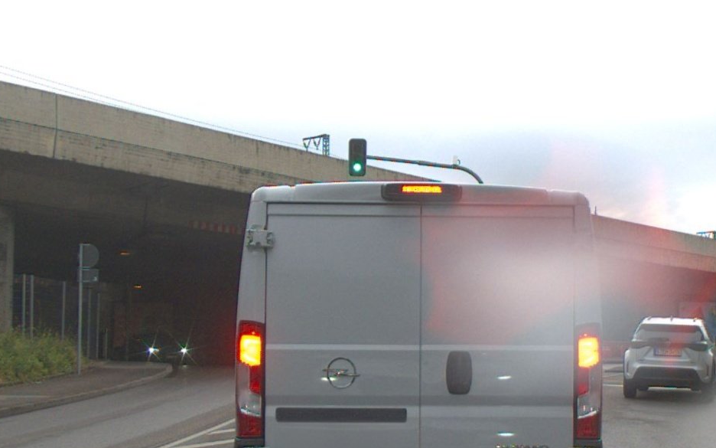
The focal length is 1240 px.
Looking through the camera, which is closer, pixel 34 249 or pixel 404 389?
pixel 404 389

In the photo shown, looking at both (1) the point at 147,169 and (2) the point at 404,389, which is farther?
(1) the point at 147,169

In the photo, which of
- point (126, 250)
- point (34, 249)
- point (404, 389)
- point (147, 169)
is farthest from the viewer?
point (34, 249)

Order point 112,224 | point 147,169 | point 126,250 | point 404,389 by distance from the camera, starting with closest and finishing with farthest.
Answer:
point 404,389
point 147,169
point 112,224
point 126,250

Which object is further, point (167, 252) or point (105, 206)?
point (167, 252)

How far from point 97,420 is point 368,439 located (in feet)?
44.3

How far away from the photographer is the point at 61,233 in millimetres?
46156

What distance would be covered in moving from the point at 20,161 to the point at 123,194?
4.64 meters

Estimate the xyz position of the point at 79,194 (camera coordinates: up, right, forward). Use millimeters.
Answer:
(858, -8586, 39297)

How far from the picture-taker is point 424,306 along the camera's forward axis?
21.8 ft

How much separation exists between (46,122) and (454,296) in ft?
99.4

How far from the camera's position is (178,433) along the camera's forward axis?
1693 centimetres

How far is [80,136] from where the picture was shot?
36.2 meters

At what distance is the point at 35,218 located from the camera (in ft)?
137

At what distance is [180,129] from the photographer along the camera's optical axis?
39.0 metres

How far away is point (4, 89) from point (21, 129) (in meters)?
1.10

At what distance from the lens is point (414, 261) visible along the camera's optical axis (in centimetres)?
669

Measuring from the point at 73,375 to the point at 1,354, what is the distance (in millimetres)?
4164

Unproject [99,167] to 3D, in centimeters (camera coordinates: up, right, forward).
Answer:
(154, -749, 3678)

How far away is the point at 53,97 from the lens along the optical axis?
35.7 meters

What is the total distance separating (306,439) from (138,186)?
34.2m

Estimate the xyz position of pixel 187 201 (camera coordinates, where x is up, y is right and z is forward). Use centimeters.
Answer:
(70, -569, 4233)

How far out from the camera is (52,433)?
17632 millimetres
